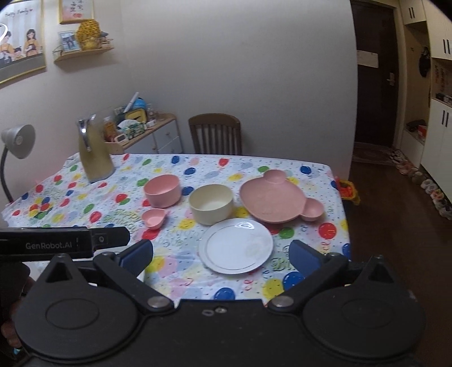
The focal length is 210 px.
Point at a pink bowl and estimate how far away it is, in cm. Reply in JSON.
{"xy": [160, 185], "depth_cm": 63.4}
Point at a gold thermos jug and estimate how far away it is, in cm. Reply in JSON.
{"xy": [95, 155], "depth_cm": 76.0}
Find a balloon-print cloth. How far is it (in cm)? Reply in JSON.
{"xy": [65, 200], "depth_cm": 68.8}
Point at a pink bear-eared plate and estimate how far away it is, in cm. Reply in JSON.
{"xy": [270, 198], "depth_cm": 55.9}
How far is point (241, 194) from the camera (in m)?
0.547
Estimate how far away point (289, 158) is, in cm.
140.9
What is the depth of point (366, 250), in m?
1.142
